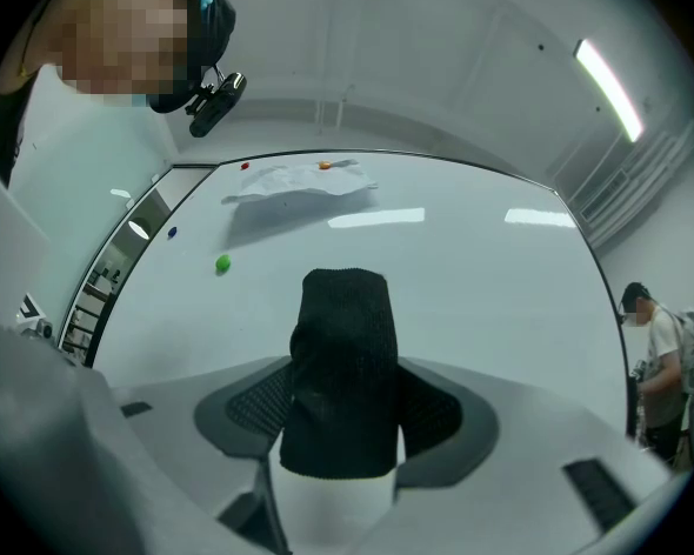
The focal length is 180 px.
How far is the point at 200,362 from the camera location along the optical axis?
0.641 feet

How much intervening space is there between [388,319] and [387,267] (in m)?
0.166

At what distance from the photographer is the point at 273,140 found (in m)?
1.391

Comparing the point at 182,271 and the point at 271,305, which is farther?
the point at 182,271

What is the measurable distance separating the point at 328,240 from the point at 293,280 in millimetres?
89

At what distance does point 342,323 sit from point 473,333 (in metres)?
0.200

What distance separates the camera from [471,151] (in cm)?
175.9

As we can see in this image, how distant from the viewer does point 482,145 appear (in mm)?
1642

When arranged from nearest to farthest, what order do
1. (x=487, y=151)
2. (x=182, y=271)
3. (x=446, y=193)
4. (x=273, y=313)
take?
(x=273, y=313) < (x=182, y=271) < (x=446, y=193) < (x=487, y=151)

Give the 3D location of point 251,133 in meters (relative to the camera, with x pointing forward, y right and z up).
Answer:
(1.471, -1.056, 1.597)

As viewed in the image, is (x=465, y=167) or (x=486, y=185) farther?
(x=465, y=167)

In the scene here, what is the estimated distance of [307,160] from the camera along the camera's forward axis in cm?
45.1

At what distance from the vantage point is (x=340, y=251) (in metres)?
0.276

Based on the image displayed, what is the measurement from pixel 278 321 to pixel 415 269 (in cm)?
20.7

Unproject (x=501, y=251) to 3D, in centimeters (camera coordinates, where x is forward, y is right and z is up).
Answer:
(25.5, 27.2, 4.4)

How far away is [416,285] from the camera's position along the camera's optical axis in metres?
0.239

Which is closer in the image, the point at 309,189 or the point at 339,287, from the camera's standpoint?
the point at 339,287

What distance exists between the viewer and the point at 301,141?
141.4 centimetres

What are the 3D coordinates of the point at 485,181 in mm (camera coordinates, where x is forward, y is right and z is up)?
(360, 363, 246)

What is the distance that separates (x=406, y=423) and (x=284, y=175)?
0.500 meters

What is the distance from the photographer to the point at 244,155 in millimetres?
1219

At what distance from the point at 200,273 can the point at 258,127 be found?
2.294 m

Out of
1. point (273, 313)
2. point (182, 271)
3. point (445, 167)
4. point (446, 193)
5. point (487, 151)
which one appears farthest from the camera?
point (487, 151)
